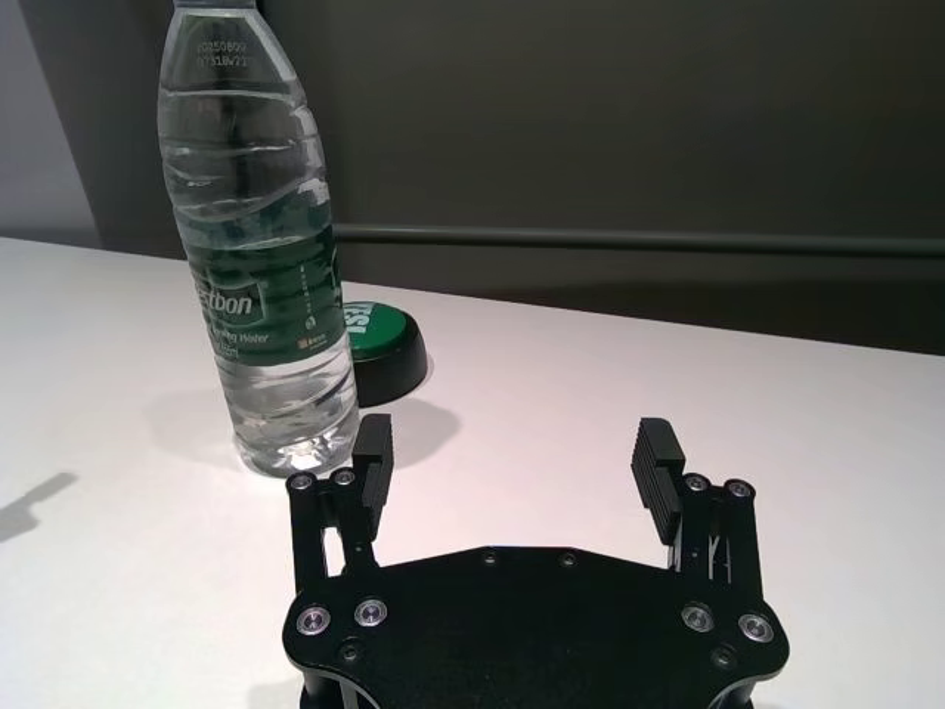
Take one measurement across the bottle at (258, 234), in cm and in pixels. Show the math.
Actual size: about 5.8 cm
Endpoints: (184, 246), (332, 223)
Size in pixels = sqrt((332 - 184)^2 + (246 - 223)^2) = 150 px
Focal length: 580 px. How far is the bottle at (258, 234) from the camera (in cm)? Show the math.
Depth = focal length * actual size / size in pixels = 580 * 5.8 / 150 = 22.4 cm
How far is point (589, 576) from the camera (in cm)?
10.7
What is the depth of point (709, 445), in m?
0.303
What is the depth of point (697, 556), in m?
0.123
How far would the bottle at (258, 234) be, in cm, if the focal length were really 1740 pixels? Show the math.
Depth = focal length * actual size / size in pixels = 1740 * 5.8 / 150 = 67.3 cm
